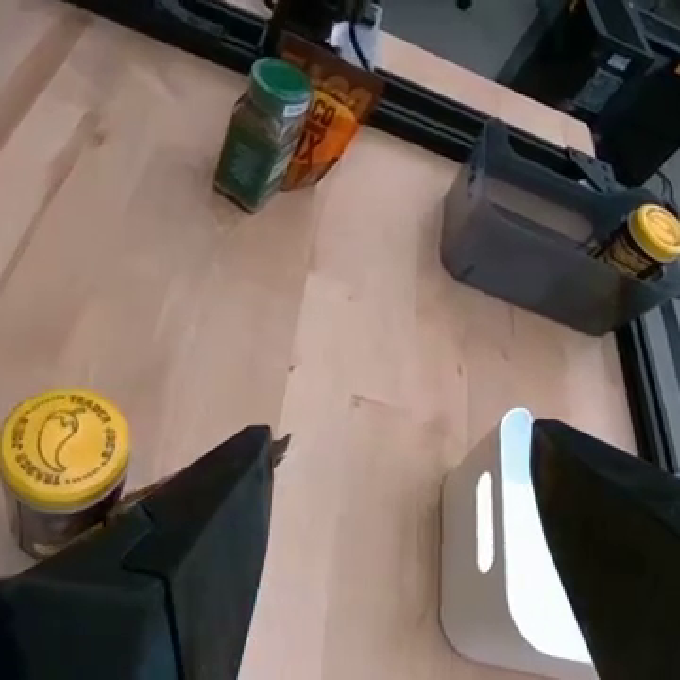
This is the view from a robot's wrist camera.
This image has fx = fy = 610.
fingertips to the green-lidded jar at (271, 106), forward component along the gripper's axis only?
Options: 98.7 cm | 48.9 cm | 69.5 cm | 34.4 cm
34.4 cm
What is the fingertip distance to the yellow-lidded jar at (61, 452)?
Options: 31.3 cm | 17.2 cm
17.2 cm
Would the gripper have to move left or right to meet the green-lidded jar at (271, 106)?
Options: left | right
left
In the robot's wrist image, does the tool tip move up or down to aim at the green-lidded jar at (271, 106)?
Options: down | up
up
